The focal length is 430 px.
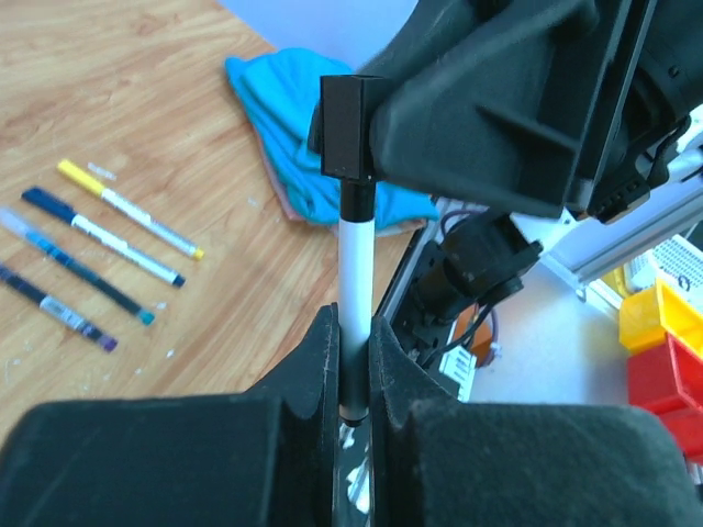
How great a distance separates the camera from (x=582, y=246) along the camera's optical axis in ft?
2.378

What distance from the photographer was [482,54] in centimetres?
10.4

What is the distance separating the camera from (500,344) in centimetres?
55.3

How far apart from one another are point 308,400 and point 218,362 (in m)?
0.303

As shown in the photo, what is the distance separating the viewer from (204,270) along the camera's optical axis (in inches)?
15.44

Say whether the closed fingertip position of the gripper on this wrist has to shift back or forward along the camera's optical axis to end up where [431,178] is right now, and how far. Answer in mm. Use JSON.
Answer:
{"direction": "back", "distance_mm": 46}

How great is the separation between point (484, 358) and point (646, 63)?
39.0 centimetres

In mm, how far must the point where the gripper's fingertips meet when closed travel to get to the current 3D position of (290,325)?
269

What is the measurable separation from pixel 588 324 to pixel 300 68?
58.9 centimetres

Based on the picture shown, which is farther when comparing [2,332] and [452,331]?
[452,331]

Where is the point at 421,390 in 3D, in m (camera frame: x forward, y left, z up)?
(0.082, -0.012, -0.024)

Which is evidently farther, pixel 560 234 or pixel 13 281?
pixel 560 234

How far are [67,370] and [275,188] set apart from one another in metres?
0.273

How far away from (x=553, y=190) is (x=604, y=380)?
2.011 ft

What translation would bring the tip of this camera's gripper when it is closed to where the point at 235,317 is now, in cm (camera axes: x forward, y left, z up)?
(23.4, 10.9, -2.7)

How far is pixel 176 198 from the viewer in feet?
1.368

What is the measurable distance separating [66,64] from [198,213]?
211mm

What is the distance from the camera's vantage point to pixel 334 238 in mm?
500

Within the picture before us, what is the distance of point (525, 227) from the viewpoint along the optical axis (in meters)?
0.410

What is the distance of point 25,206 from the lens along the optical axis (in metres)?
0.339

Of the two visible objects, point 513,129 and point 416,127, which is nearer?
point 416,127

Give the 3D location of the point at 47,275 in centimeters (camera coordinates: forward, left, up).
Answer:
(32.2, 23.6, -0.6)

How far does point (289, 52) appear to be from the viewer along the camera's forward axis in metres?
0.567

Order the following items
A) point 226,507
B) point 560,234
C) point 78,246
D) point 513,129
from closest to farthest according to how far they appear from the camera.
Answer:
point 226,507 → point 513,129 → point 78,246 → point 560,234

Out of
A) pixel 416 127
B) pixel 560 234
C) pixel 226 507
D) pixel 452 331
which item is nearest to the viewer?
pixel 226 507

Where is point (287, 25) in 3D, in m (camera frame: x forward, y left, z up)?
(0.677, 0.113, 0.385)

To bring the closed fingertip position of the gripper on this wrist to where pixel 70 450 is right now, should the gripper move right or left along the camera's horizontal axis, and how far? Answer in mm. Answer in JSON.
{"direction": "left", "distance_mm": 21}
